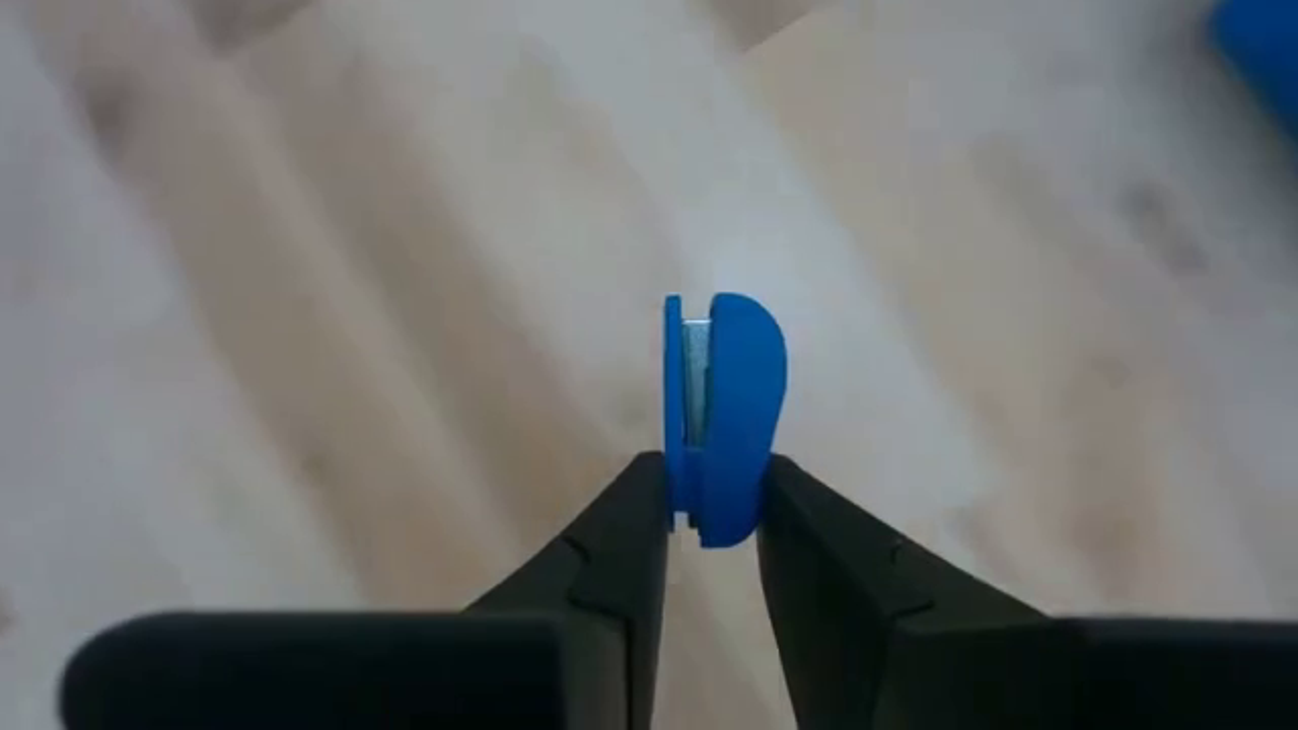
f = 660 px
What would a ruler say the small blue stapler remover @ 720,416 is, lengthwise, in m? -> 0.039 meters.
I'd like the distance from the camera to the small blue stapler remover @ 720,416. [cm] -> 10.0 centimeters.
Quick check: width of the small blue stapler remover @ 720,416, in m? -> 0.017 meters.
